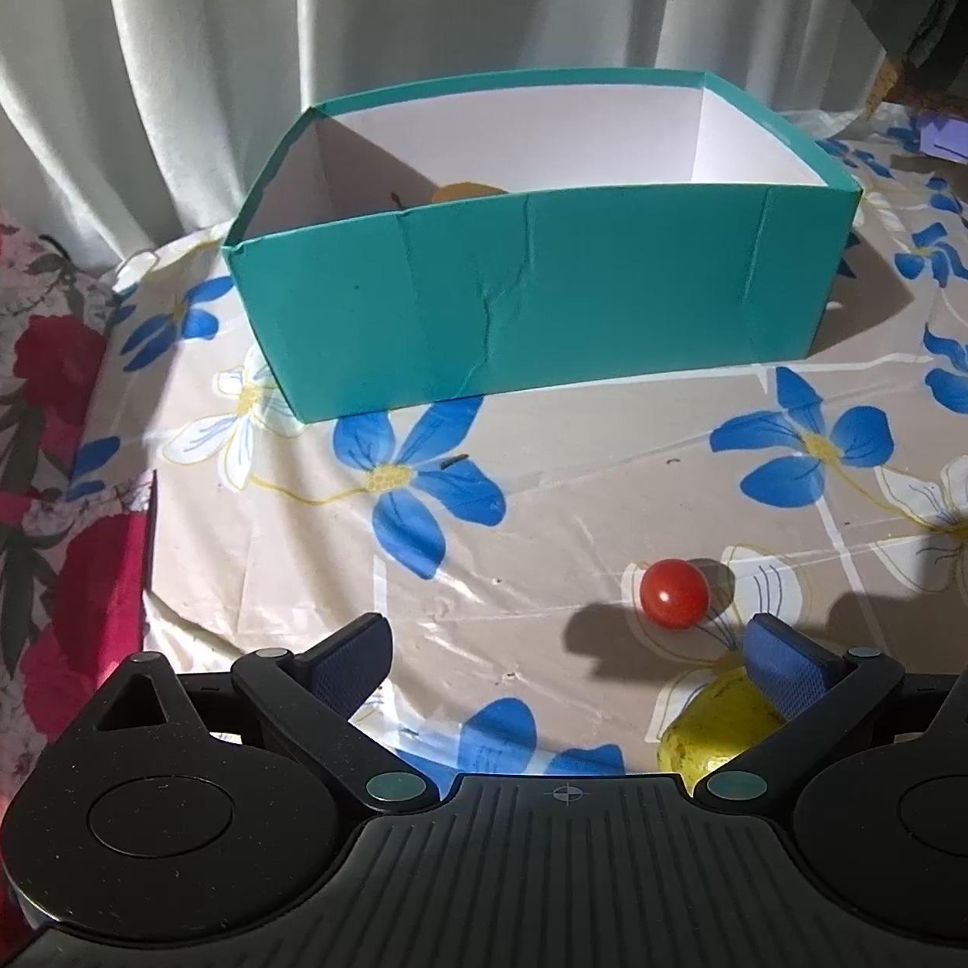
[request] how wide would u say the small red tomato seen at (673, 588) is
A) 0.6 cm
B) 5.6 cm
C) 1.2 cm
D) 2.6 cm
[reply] D
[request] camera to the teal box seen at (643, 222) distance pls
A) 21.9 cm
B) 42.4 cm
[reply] A
